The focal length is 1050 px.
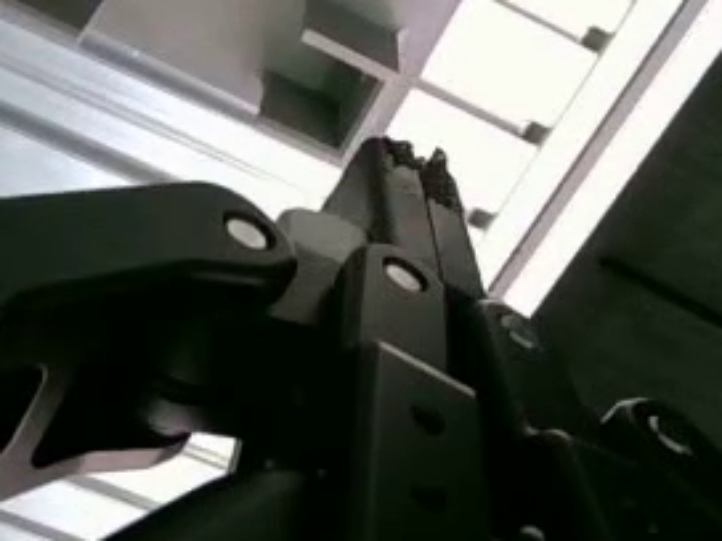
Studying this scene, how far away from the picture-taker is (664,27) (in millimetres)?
366

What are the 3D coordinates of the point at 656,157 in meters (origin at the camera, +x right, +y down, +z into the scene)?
(0.371, -0.142, 1.336)

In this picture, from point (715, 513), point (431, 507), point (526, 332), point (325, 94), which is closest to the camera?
point (431, 507)

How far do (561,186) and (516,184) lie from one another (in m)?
0.02

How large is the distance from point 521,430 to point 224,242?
37 mm

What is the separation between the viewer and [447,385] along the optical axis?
10.3cm

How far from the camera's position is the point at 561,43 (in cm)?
37.0

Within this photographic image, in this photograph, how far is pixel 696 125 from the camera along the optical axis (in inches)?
51.74

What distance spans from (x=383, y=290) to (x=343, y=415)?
0.02 m

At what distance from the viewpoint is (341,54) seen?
32.4 cm

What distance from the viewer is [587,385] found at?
4.971 feet

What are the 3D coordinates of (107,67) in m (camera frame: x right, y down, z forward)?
(-0.091, -0.073, 0.374)

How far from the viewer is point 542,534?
0.10 metres

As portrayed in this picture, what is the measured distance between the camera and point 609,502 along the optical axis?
3.74 inches

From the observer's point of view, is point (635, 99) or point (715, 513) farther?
point (635, 99)

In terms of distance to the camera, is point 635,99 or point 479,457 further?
point 635,99

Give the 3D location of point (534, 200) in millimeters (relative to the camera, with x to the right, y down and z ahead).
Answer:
(66, -27, 402)

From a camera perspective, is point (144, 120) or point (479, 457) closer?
point (479, 457)

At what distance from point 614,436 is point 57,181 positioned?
31.6 cm

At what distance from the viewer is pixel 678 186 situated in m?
1.36

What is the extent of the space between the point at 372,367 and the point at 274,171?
11.93 inches

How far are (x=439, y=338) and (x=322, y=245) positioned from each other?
2.7cm

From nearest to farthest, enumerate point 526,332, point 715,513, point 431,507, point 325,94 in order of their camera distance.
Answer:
point 431,507 → point 715,513 → point 526,332 → point 325,94
